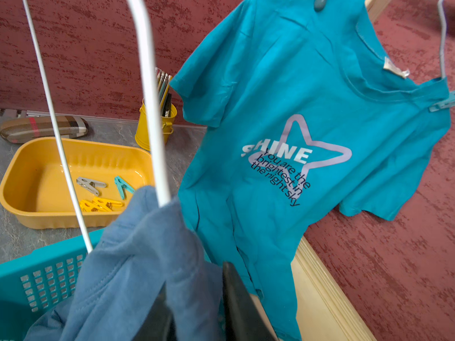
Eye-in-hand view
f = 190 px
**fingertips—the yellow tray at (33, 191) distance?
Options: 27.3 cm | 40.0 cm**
40.0 cm

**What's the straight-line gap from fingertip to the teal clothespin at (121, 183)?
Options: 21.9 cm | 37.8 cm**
37.8 cm

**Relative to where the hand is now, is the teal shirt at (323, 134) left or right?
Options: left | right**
right

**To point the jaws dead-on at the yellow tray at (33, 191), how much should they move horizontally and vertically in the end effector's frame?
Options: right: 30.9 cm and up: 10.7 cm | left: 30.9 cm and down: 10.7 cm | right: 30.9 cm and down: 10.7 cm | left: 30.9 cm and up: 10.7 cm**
left: 30.9 cm and down: 10.7 cm

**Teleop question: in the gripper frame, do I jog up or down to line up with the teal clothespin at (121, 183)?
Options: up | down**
down

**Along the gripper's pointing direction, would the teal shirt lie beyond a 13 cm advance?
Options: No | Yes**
Yes

